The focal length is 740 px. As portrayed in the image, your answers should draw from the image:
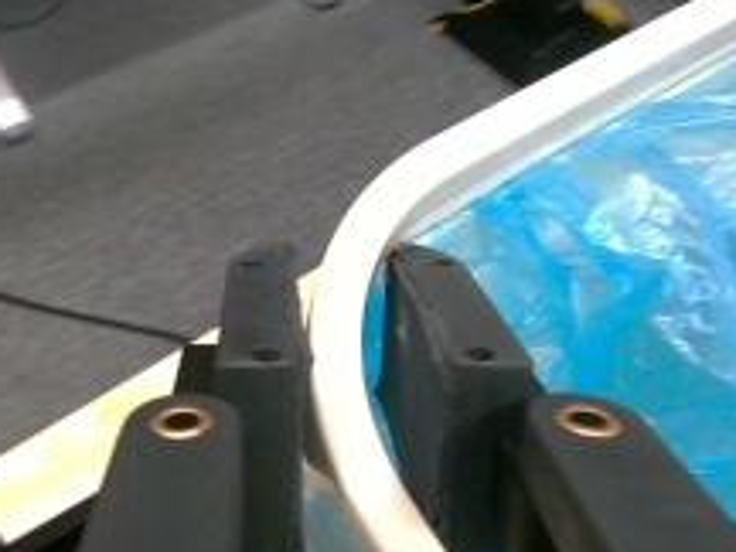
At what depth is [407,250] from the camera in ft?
0.34

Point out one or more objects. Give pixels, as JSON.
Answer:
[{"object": "blue liner", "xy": [734, 250]}]

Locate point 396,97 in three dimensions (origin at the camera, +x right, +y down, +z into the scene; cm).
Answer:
(5.2, -35.4, 147.9)

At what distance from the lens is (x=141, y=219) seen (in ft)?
4.17

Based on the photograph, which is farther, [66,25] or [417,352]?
[66,25]

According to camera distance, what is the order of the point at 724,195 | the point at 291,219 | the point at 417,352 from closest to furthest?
1. the point at 417,352
2. the point at 724,195
3. the point at 291,219

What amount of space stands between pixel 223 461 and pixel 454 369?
0.03 metres

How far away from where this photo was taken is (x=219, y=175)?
133.9cm

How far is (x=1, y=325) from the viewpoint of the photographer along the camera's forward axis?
44.70 inches

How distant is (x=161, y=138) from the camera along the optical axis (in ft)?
4.55

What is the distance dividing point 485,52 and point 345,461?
5.089ft

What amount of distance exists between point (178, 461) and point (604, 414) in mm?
41

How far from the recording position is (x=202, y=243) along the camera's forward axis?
1.25 meters

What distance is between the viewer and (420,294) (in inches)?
3.63

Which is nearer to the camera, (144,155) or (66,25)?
(144,155)

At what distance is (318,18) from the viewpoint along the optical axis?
5.283 ft

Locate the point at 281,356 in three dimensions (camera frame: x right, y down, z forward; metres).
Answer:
(-0.010, 0.009, 0.080)

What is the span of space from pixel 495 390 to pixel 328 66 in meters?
1.51
